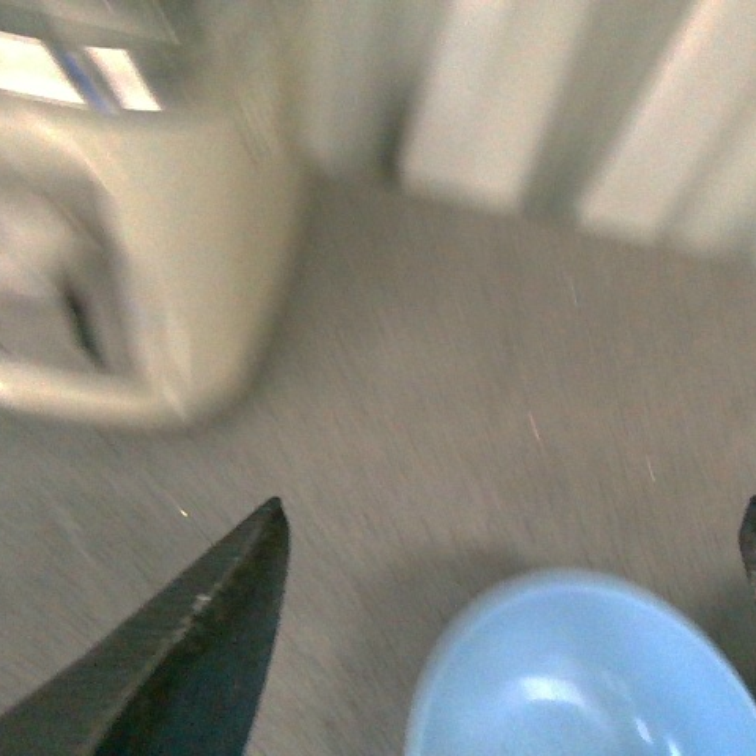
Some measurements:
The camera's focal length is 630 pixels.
- gripper-frame in-plane end effector move to the blue bowl at <566, 662>: 1.5 inches right / 6.1 inches down
- approach-axis distance from fingertips to the blue bowl at <566, 662>: 3.4 inches
